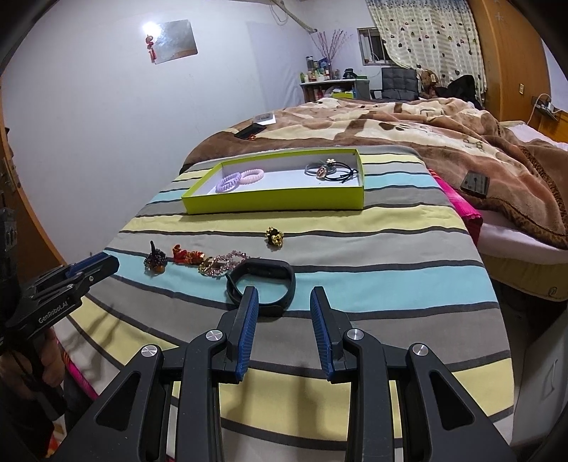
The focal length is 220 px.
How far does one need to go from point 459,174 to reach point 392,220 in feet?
1.473

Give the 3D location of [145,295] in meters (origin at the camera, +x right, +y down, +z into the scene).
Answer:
(-0.164, 0.067, 0.218)

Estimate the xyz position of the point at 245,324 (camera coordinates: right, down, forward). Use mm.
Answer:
(-16, 37, 88)

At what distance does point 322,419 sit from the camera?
102 millimetres

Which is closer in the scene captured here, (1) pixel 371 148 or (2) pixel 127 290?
(2) pixel 127 290

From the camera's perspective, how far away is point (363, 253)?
0.210 metres

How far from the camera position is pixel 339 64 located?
6.792 ft

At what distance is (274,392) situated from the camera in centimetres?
12.2

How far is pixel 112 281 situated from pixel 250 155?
16.90 inches

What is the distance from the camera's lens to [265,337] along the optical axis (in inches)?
6.29

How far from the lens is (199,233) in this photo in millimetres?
296

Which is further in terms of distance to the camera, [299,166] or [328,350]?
[299,166]

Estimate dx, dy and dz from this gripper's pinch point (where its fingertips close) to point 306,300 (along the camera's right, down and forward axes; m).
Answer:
(0.020, 0.016, 0.053)

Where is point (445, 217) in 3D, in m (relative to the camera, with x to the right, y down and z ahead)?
(0.206, -0.027, 0.219)

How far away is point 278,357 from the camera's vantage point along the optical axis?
144 millimetres

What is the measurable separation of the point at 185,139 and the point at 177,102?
0.326m

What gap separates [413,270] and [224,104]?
1991 mm

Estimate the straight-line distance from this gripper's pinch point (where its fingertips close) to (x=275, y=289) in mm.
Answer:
69

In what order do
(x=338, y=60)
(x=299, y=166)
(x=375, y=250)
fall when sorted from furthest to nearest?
(x=338, y=60) → (x=299, y=166) → (x=375, y=250)

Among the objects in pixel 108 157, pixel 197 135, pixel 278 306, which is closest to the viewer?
pixel 278 306

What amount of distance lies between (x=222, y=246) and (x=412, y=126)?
931mm

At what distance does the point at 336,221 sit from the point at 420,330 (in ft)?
0.523

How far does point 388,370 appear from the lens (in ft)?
0.204

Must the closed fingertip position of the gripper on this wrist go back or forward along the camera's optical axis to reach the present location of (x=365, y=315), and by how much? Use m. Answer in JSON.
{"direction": "forward", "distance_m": 0.029}

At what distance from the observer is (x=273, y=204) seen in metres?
0.293

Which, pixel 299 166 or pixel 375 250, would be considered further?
pixel 299 166

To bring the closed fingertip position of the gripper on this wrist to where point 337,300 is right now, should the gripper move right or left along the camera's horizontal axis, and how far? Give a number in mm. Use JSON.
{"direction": "right", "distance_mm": 46}
